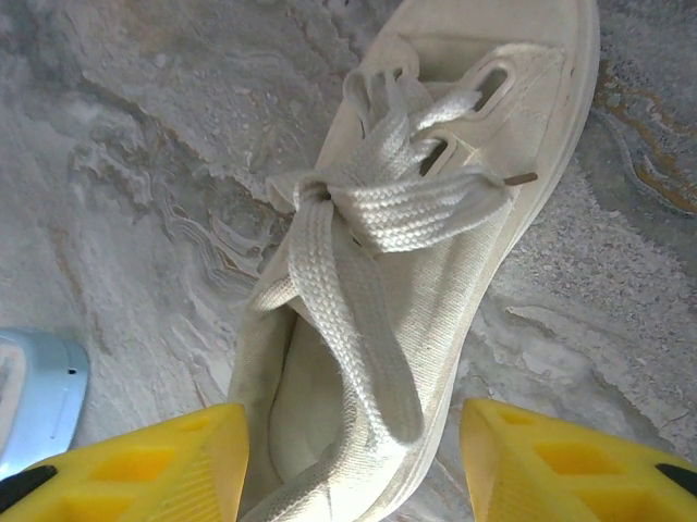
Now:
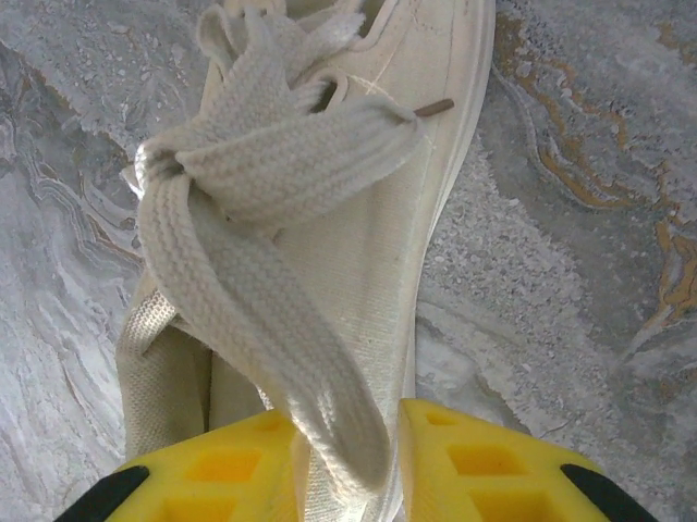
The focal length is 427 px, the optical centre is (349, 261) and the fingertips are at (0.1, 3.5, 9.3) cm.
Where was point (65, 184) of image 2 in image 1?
[196, 221]
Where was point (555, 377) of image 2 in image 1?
[672, 369]
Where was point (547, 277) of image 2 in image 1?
[653, 278]
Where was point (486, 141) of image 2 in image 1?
[583, 163]
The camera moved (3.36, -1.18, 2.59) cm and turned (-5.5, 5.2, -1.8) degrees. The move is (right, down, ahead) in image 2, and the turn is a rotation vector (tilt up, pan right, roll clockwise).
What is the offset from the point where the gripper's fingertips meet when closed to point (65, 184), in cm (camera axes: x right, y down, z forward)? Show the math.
Match in image 1: (196, 221)
Lens distortion: small
Without the rotation = (196, 221) rotated by (5.5, -5.2, 1.8) degrees = (150, 171)
Disparity in x = 150 − 65 = 85 px
Pixels from centre = 150 − 349 = -199 px
Depth = (focal length × move right − pixels from centre × move ahead) ÷ disparity = (427 × 3.36 − (-199) × 2.59) ÷ 85 = (1434.72 − (-515.41)) ÷ 85 = 1950.13 ÷ 85 = 22.9 cm
Right of the camera ≈ -15.5 cm
Down from the camera ≈ -4.2 cm
From the fingertips = (right, down, depth) − fingertips = (-15.5, -4.2, 22.9) − (0.1, 3.5, 9.3) = (-15.6, -7.7, 13.6) cm
Would closing now pinch that exact spot? no
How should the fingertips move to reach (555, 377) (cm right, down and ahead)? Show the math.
Match in image 1: (672, 369)
Lens distortion: small
Without the rotation = (672, 369) rotated by (5.5, -5.2, 1.8) degrees = (607, 330)
Disparity in x = 607 − 555 = 52 px
Pixels from centre = 607 − 349 = 258 px
Depth = (focal length × move right − pixels from centre × move ahead) ÷ disparity = (427 × 3.36 − 258 × 2.59) ÷ 52 = (1434.72 − 668.22) ÷ 52 = 766.5 ÷ 52 = 14.7 cm
Right of the camera ≈ 7.2 cm
Down from the camera ≈ 4.1 cm
From the fingertips = (right, down, depth) − fingertips = (7.2, 4.1, 14.7) − (0.1, 3.5, 9.3) = (7.1, 0.6, 5.4) cm
Would closing now pinch that exact spot? no
